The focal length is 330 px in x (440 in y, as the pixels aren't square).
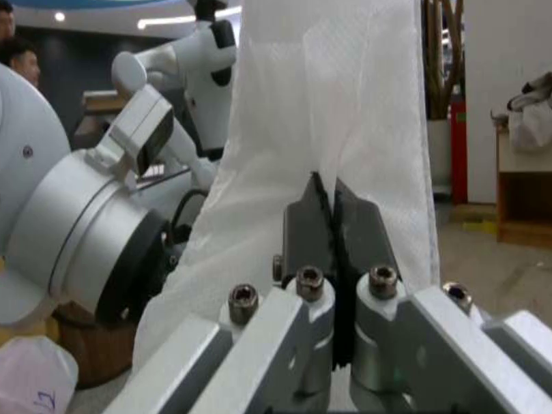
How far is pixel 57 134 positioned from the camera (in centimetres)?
22.5

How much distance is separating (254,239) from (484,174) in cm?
228.7

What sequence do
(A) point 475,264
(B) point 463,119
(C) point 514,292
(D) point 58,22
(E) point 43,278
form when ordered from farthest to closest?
(D) point 58,22
(B) point 463,119
(A) point 475,264
(C) point 514,292
(E) point 43,278

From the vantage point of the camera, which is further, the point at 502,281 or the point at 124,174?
the point at 502,281

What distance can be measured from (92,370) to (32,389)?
0.213 meters

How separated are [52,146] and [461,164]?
2.355 m

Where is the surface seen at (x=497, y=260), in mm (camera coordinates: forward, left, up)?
(1415, -986, -177)

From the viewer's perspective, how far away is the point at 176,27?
17.435 ft

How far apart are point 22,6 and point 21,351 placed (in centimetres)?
566.3

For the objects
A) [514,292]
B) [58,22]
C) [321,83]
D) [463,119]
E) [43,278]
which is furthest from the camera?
[58,22]

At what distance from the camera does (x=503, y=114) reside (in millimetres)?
1500

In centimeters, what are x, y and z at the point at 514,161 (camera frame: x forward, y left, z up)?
(146.1, -110.7, 15.7)

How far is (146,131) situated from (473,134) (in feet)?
7.402

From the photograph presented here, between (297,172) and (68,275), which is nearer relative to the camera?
(297,172)

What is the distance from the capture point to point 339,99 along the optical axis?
5.58 inches

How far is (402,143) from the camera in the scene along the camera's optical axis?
14.3 cm

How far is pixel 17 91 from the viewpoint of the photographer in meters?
0.210

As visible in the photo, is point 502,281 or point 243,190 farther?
point 502,281

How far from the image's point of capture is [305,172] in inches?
5.81

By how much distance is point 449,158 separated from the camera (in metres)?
2.209

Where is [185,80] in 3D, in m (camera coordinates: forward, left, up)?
(1.240, 0.330, 0.353)

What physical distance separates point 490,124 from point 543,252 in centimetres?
76.1

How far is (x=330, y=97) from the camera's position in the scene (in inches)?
5.62
